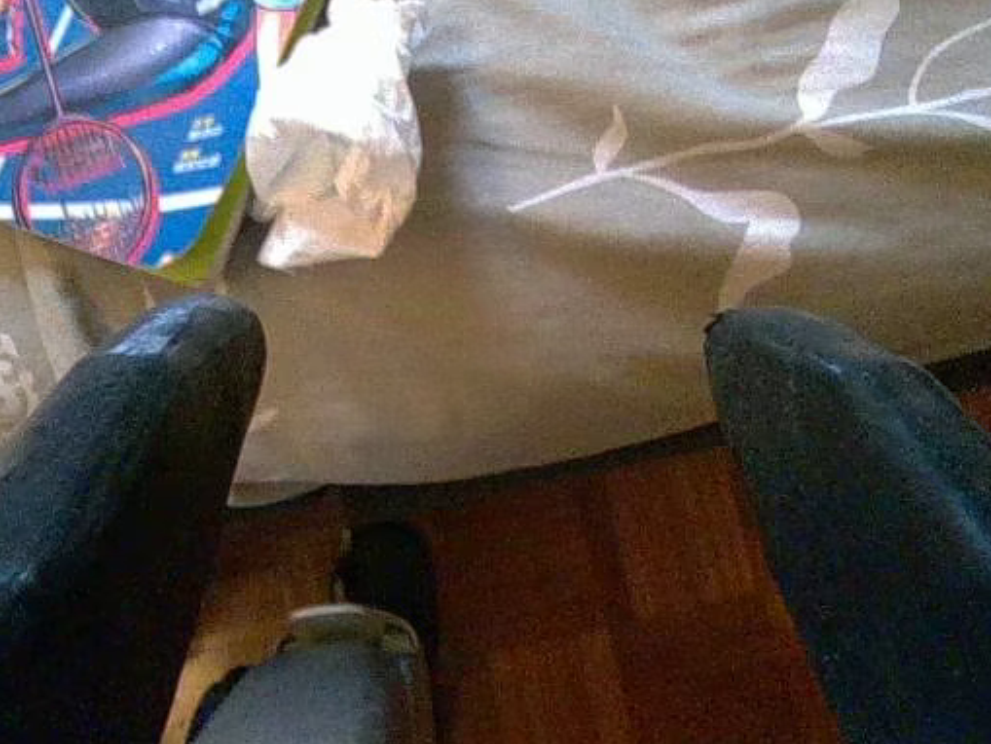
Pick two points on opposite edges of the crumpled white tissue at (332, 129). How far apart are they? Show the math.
True size: about 4.1 cm
Opposite edges: (250, 129), (419, 129)
Apparent size = 419 - 250 = 169 px
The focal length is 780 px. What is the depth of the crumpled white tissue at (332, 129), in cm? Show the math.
Depth = focal length * true size / apparent size = 780 * 4.1 / 169 = 18.9 cm
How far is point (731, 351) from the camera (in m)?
0.10
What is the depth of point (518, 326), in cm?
22.8
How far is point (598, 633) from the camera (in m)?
0.67
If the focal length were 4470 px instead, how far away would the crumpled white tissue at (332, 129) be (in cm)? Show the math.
Depth = focal length * true size / apparent size = 4470 * 4.1 / 169 = 108.4 cm
